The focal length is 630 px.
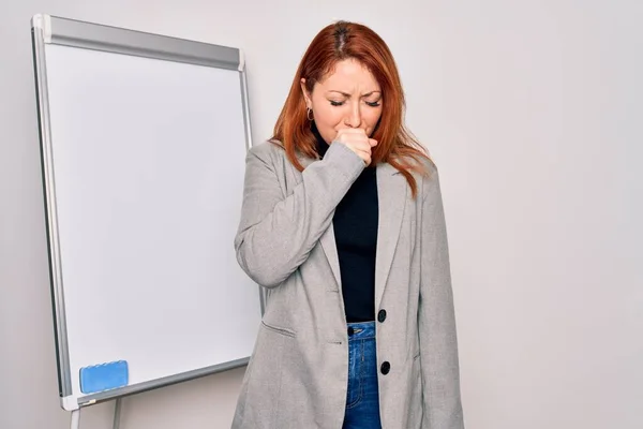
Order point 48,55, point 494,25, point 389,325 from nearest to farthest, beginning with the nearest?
point 389,325, point 48,55, point 494,25

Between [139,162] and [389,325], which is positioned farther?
[139,162]

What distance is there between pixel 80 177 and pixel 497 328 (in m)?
1.34

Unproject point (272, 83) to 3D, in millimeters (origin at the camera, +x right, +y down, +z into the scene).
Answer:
(-179, -483, 2320)

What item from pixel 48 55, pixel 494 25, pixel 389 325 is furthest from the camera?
pixel 494 25

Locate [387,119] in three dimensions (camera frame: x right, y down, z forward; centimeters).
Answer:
(14, -20, 130)

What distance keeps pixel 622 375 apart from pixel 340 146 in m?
1.19

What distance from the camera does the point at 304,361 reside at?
3.98 ft

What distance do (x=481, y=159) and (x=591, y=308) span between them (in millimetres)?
552

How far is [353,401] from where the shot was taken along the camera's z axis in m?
1.23

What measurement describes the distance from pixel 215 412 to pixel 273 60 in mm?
1301

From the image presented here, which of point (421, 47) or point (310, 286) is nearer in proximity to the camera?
point (310, 286)

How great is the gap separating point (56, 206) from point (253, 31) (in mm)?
1065

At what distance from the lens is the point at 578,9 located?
183 cm

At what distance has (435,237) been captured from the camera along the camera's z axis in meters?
1.30

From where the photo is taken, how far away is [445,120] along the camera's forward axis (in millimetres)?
2049

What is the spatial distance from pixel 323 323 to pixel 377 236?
20cm

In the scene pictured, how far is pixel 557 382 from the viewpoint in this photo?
6.32 ft

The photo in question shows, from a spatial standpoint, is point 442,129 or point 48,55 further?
point 442,129

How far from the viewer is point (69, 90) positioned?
1.67 metres

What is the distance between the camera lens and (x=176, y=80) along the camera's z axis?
194cm

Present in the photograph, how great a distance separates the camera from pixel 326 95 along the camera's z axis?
4.15ft

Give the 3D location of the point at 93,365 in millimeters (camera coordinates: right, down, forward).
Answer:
(-598, 395, 1654)
